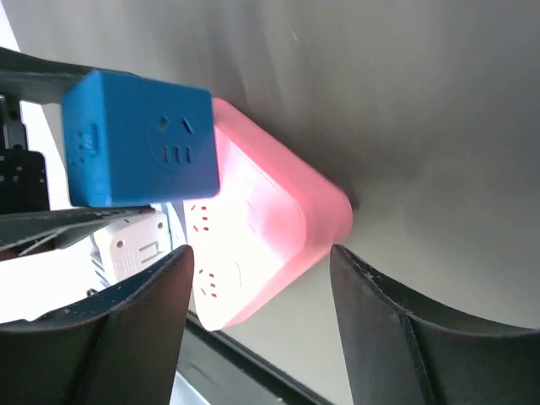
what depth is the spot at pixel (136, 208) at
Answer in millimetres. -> 176
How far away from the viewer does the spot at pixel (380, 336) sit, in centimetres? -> 8.3
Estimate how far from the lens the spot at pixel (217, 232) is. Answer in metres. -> 0.190
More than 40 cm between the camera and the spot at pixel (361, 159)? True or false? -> false
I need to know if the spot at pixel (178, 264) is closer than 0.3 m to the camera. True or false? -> true
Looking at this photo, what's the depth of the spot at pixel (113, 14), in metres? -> 0.294
